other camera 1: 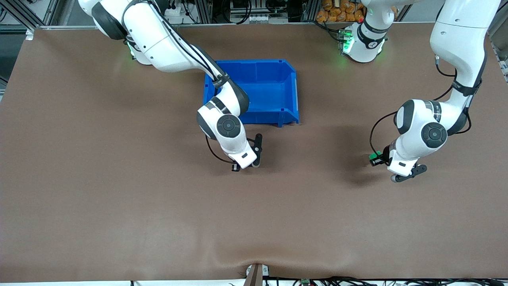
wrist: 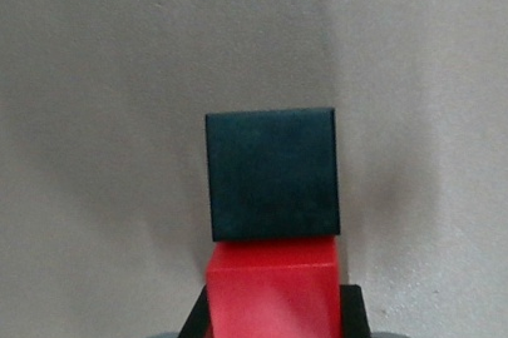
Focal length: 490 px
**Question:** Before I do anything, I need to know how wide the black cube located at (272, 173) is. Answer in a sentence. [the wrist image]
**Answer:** My estimate is 3.3 cm.

